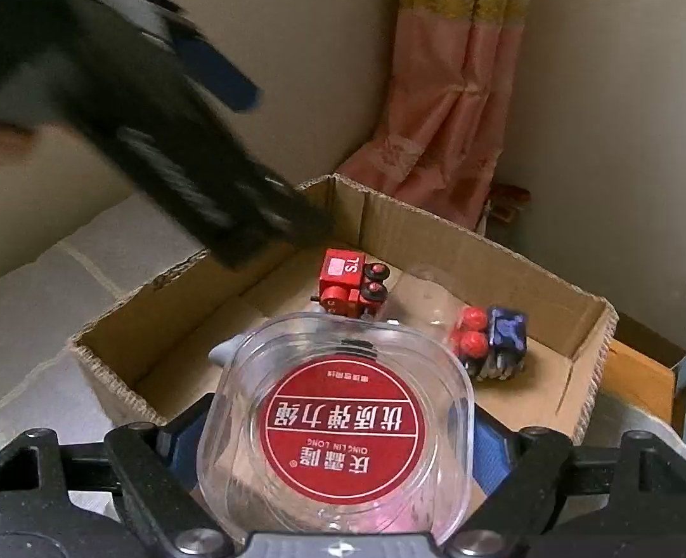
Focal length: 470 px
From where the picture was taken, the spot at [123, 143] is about 10.1 cm away.
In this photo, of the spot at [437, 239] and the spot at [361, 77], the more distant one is the spot at [361, 77].
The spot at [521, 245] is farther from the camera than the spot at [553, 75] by 28.7 cm.
